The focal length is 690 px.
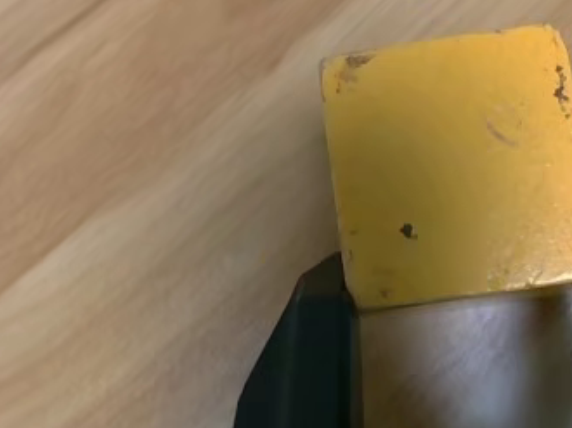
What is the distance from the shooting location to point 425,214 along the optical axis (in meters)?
0.104

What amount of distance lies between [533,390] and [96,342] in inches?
3.58

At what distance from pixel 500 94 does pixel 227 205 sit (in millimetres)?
67

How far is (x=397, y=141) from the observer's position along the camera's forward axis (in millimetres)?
107

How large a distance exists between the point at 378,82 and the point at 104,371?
8.4cm

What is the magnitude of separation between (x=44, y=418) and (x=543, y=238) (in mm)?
107

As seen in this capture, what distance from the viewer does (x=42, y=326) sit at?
0.151 meters

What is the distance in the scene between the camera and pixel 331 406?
0.278 feet

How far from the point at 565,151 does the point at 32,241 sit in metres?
0.113

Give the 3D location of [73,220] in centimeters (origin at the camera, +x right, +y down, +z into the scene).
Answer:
(-4.5, 0.2, 15.5)

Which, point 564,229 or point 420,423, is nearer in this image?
point 564,229

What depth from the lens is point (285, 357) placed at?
0.094 meters

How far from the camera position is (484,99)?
0.106 metres

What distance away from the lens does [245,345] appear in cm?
14.3

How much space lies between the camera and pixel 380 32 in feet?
0.508

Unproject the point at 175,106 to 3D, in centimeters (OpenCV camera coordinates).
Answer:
(-2.4, -2.4, 15.8)

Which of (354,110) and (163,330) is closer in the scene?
(354,110)

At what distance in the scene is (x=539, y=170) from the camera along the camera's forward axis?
0.334 feet

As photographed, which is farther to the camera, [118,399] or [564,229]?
[118,399]

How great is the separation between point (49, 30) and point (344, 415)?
123mm

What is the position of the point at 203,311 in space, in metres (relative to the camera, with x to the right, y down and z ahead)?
(-0.017, 0.021, 0.146)
